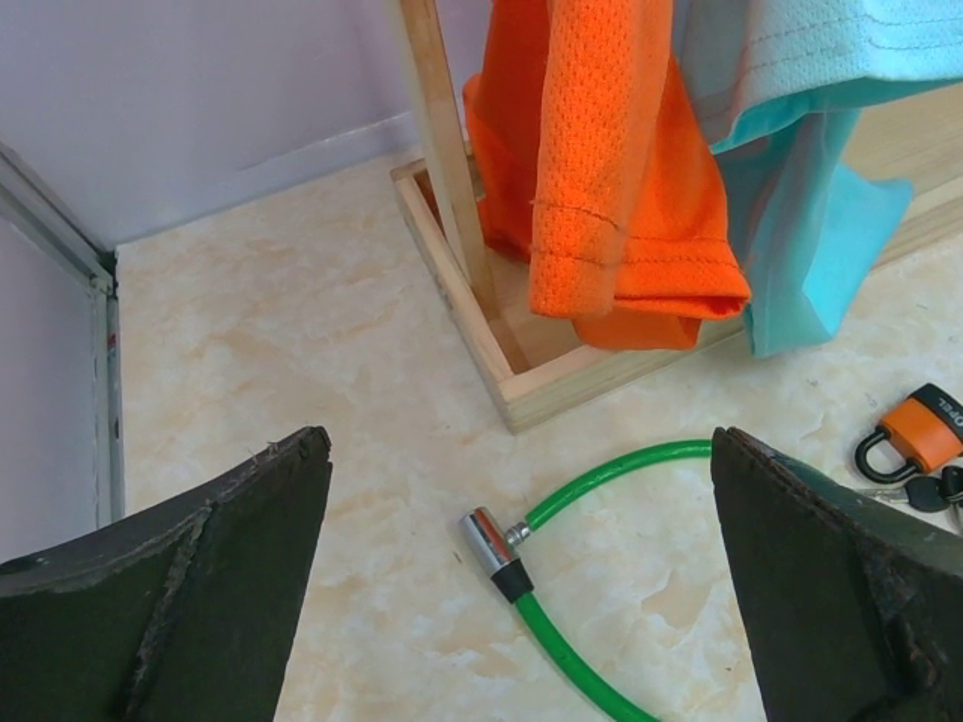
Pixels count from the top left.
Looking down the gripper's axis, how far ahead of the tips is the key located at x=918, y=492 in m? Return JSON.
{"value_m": 0.110}

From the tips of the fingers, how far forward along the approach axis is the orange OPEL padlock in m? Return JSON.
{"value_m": 0.141}

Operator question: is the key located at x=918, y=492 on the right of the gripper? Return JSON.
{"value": true}

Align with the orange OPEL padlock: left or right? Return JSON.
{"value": "right"}

